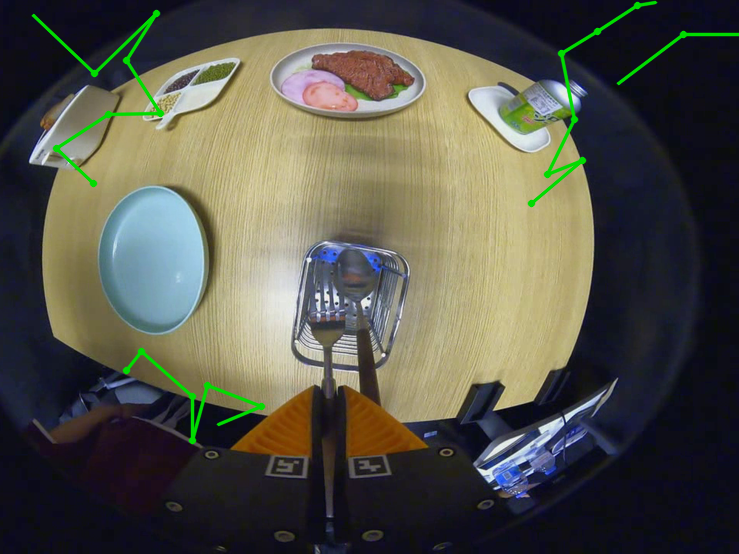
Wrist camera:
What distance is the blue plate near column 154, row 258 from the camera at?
approximately 23.2 centimetres
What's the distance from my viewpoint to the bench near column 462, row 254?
approximately 27.9 centimetres
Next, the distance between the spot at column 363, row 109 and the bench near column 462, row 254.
approximately 22.9 centimetres
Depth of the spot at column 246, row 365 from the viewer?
approximately 26.7 centimetres
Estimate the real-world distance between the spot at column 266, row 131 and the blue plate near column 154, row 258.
approximately 23.3 centimetres
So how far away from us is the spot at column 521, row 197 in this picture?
approximately 28.0 centimetres
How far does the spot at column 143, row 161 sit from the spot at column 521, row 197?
approximately 53.8 centimetres
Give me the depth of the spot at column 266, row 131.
approximately 24.0 centimetres
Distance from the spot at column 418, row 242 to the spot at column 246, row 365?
approximately 26.4 centimetres
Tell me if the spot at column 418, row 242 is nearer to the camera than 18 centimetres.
no
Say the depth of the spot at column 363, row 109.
approximately 23.9 centimetres
